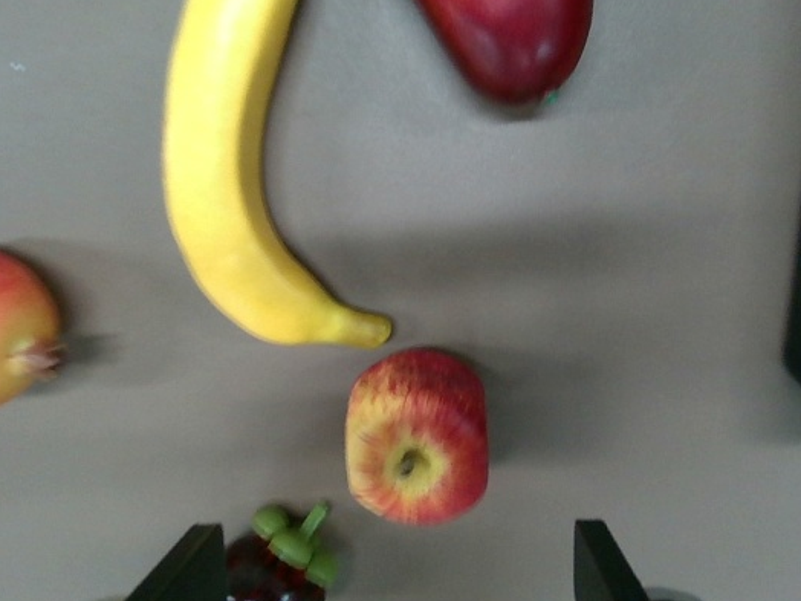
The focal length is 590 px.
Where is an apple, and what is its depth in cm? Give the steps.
Location: (416, 458)
Endpoints: (417, 347), (417, 523)
Size in the image = 523 − 347 = 176 px
Physical size ≈ 7.8 cm
Depth = focal length × physical size ÷ size in the image = 590 × 7.8 ÷ 176 = 26.1 cm
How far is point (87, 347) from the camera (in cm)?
30.2
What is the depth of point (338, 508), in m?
0.327
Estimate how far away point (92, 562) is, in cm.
34.4
